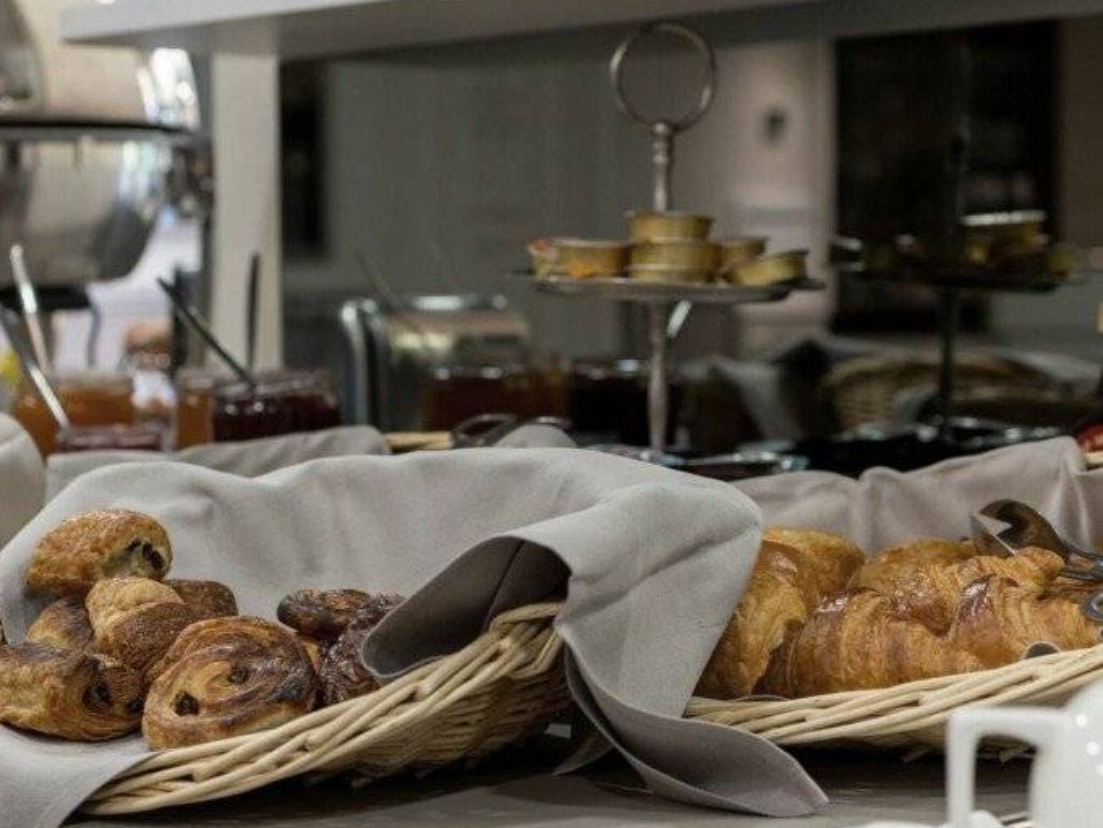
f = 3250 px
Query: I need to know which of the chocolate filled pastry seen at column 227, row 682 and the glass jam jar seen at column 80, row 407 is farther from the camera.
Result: The glass jam jar sits farther back.
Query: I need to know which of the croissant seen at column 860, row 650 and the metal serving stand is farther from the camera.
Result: The metal serving stand sits farther back.
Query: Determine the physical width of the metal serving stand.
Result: About 0.24 metres across.
